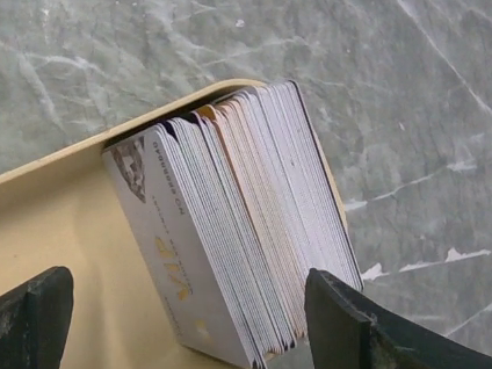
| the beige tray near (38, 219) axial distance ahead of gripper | 4 centimeters. |
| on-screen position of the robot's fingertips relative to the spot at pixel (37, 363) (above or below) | Above. |
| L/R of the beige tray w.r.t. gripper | Left. |
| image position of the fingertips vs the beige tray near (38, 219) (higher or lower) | Lower. |
